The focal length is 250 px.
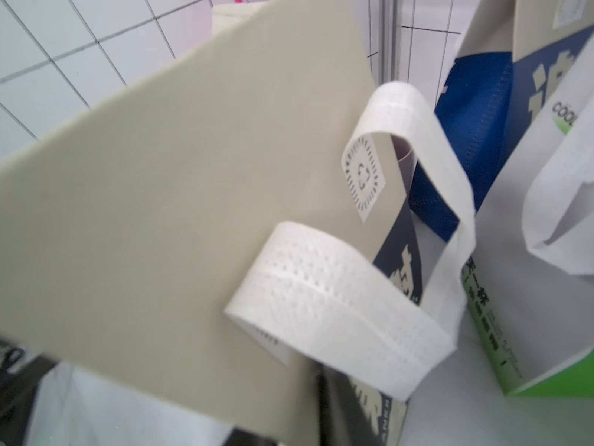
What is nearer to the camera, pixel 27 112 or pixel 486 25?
pixel 486 25

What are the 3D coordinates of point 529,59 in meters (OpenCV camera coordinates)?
(0.163, -0.107, 0.171)

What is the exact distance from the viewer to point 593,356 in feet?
0.419

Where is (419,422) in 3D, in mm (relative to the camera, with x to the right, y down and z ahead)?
(105, 159, 210)

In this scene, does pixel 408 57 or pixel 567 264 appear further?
pixel 408 57

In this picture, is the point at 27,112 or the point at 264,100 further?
the point at 27,112

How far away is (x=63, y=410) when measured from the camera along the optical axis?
30.5 centimetres

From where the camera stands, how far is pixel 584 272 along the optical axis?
3.98 inches

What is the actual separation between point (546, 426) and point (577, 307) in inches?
5.13

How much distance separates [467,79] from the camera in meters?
0.207

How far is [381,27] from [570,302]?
21.13 inches

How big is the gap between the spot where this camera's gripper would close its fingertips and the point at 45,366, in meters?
0.180

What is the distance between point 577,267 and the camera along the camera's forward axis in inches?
4.03

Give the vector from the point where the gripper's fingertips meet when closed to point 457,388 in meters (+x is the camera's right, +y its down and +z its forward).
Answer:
(0.140, 0.086, 0.122)

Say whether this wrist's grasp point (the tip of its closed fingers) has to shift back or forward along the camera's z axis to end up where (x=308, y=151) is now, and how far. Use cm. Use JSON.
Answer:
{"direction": "back", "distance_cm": 2.4}

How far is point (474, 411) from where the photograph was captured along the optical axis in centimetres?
20.5

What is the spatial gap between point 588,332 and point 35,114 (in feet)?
2.006

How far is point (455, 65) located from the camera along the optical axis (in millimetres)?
208

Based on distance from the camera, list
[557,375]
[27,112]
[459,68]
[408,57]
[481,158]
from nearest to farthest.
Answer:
[557,375]
[459,68]
[481,158]
[27,112]
[408,57]

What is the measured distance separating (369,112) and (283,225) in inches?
1.93

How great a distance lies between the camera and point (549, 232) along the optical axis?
11.2 centimetres

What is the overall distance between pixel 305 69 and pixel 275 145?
0.88 inches

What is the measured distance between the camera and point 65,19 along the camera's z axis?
0.329 metres

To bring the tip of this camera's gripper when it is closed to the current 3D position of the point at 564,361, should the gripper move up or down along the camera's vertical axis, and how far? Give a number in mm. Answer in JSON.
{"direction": "down", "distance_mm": 24}

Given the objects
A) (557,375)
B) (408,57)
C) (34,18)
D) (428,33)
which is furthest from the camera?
(408,57)

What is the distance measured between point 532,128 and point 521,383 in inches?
6.78

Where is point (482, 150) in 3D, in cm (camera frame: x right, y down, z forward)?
(17.2, -6.2, 22.7)
